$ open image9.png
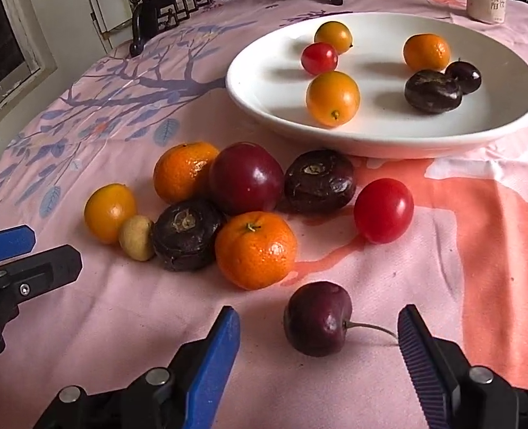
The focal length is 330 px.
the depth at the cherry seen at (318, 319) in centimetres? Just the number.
11.5
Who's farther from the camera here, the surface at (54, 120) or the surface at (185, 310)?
surface at (54, 120)
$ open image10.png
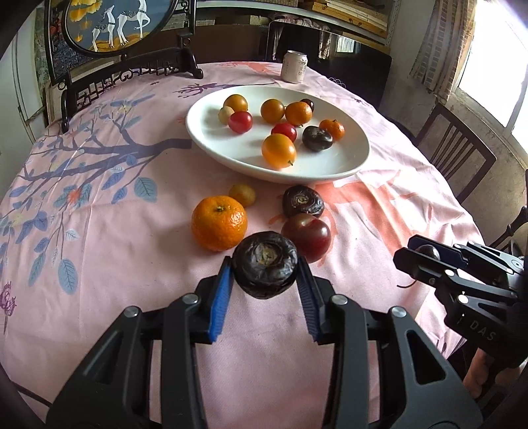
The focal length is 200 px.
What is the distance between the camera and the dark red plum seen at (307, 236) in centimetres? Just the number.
14.6
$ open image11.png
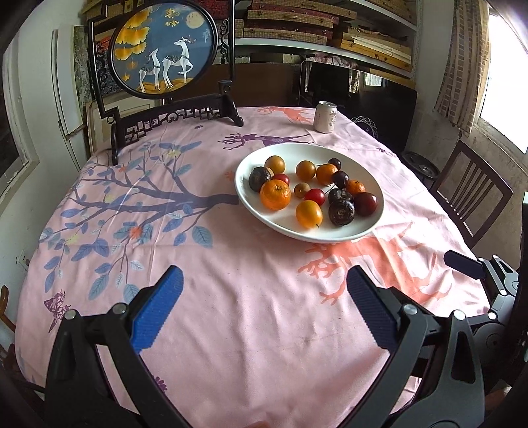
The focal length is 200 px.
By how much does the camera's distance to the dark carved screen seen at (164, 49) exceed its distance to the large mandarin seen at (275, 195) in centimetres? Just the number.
7.2
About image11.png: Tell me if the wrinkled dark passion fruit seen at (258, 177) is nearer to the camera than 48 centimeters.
yes
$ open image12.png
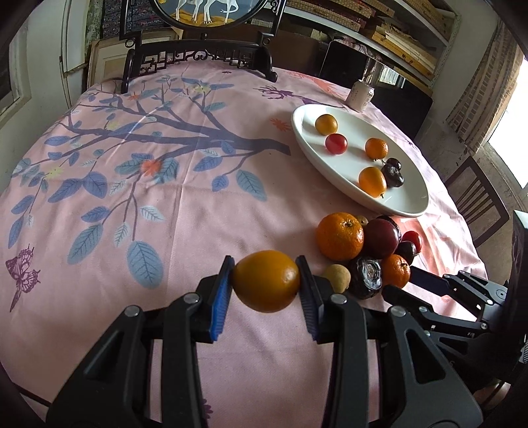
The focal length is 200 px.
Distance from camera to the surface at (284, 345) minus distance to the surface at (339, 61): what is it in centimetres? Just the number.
-78.3
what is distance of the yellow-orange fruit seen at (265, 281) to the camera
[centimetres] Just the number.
9.3
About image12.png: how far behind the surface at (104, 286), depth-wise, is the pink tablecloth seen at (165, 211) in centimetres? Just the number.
5.5
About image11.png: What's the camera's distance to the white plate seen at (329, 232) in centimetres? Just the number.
28.1
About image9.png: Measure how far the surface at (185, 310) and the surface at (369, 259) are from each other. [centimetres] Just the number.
9.5
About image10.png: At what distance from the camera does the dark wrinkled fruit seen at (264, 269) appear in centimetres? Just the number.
10.9
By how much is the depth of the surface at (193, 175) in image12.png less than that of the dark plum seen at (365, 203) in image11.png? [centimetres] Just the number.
8.8
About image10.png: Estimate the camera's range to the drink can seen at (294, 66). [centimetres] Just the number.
43.3
